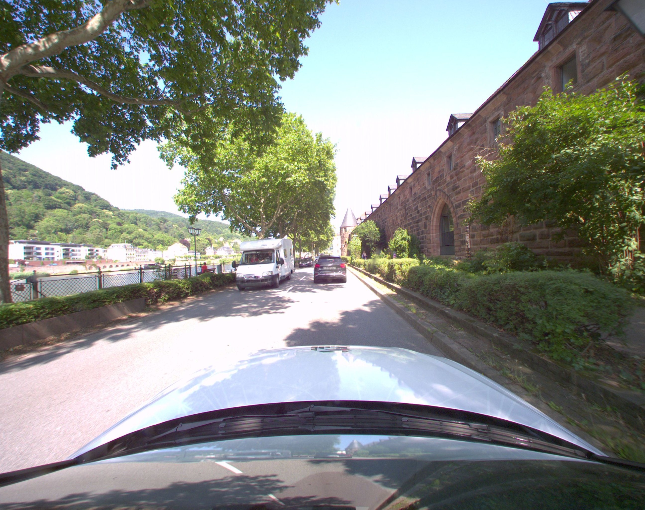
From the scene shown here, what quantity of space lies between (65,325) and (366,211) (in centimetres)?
5833

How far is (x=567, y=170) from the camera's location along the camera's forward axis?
4.81 meters

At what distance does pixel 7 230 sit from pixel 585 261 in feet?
53.5

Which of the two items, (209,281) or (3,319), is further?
(209,281)

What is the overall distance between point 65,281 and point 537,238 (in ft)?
62.7

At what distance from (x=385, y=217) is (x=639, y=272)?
2994cm

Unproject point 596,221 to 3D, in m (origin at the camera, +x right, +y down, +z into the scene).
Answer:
(6.49, -0.77, 5.81)

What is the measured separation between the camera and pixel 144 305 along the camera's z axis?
7.77 meters

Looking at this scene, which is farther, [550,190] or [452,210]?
[452,210]

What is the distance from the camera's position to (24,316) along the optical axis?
15.8 ft

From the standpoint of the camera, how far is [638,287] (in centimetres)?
576

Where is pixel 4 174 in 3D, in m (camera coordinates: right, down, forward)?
(-7.57, -1.83, 5.66)

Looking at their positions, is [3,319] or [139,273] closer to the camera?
[3,319]

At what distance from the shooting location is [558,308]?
99.2 inches

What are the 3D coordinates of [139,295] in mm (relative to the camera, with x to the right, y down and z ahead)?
(-5878, 1284, 7564)

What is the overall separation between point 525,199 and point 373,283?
6.21 m

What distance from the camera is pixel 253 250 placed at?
41.9 ft

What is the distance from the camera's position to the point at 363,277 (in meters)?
13.8

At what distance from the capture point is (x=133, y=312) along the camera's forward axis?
288 inches

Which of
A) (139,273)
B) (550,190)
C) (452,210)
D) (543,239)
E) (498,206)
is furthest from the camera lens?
(452,210)

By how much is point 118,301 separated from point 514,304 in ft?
29.9

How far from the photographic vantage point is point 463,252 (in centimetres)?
1599

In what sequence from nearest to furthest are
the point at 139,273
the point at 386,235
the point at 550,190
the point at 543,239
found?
the point at 550,190 < the point at 543,239 < the point at 139,273 < the point at 386,235
